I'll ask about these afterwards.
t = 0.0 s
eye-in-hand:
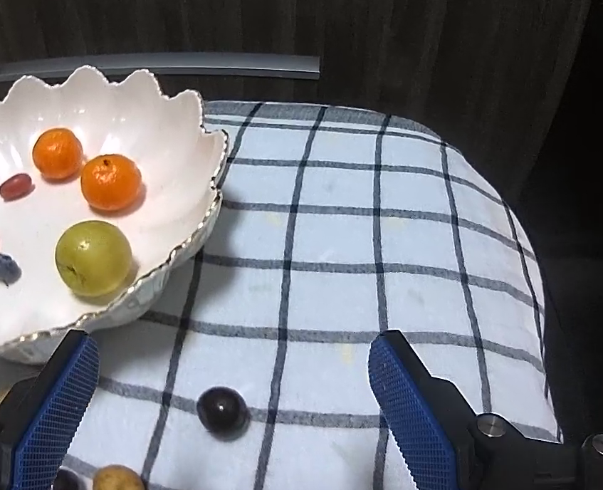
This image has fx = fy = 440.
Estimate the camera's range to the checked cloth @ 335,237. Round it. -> 32 centimeters
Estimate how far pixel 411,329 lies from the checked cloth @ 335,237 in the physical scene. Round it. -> 9 centimeters
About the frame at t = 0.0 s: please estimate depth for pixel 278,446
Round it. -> 22 centimeters
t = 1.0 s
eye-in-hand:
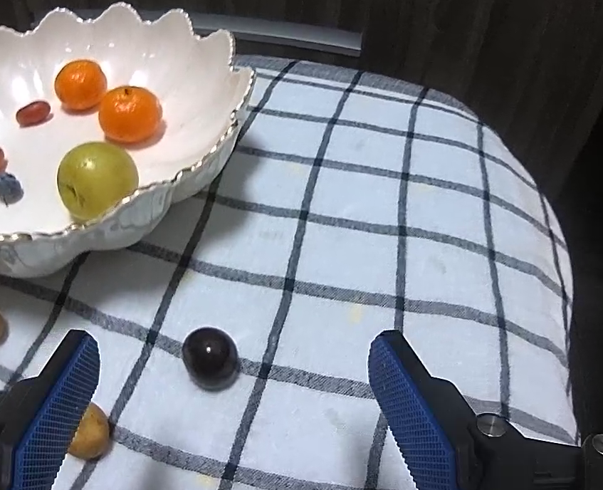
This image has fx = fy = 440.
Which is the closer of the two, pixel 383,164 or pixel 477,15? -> pixel 383,164
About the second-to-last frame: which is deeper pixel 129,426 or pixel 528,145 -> pixel 528,145
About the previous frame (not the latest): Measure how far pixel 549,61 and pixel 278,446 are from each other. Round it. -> 68 centimeters
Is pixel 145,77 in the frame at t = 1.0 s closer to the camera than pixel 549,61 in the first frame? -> yes
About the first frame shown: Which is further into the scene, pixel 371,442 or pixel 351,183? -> pixel 351,183
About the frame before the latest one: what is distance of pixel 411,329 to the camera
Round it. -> 27 centimeters
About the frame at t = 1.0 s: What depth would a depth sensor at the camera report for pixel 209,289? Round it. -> 23 centimeters
